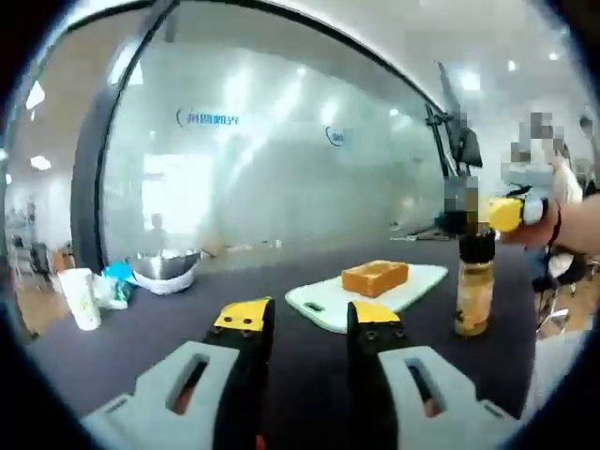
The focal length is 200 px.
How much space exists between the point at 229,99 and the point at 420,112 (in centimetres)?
183.6

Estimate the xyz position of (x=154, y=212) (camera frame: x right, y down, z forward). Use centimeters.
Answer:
(-49.1, -1.4, 50.3)

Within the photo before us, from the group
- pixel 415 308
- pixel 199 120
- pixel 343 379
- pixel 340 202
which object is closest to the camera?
pixel 343 379

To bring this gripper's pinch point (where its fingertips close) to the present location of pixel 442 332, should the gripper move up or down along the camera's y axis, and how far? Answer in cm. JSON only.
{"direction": "down", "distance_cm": 6.9}

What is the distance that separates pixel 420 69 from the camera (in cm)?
138.3

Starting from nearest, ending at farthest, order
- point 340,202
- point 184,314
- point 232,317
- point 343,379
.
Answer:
point 232,317 → point 343,379 → point 184,314 → point 340,202

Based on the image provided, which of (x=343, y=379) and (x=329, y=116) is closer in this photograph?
(x=343, y=379)

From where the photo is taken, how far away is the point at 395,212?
1.130m

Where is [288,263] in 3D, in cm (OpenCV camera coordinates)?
(-6.1, 16.1, 66.5)

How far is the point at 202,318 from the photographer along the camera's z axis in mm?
249

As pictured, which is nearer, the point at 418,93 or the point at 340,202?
the point at 340,202

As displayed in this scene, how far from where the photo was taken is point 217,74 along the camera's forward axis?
60.7cm

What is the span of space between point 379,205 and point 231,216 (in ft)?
2.548

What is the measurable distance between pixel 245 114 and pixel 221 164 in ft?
0.749

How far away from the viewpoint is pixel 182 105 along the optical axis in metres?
0.541

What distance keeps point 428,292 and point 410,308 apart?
0.062 m

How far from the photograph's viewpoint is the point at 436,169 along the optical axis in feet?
5.191

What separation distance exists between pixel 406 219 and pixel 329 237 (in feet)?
2.171

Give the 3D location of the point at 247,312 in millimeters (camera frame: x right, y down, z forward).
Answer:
(-30, 49, 90)

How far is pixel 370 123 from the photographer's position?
3.544ft

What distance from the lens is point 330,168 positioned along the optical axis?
0.880m

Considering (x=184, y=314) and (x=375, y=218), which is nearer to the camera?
(x=184, y=314)

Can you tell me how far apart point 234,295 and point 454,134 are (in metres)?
1.179

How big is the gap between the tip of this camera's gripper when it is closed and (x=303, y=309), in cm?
16.9

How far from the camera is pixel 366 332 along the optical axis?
7.5 cm

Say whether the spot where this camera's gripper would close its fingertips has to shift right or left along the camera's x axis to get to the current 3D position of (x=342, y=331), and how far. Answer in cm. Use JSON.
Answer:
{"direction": "right", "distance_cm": 4.4}

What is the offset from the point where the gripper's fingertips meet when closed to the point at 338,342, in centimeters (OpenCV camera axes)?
(3.7, 8.3, 5.4)
